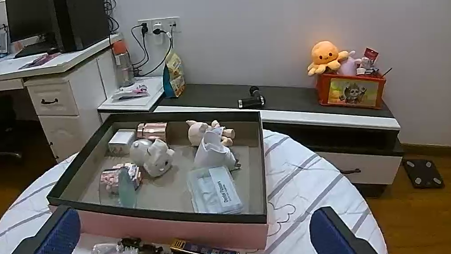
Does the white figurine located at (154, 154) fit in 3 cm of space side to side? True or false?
false
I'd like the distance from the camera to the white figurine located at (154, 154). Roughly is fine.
~41 cm
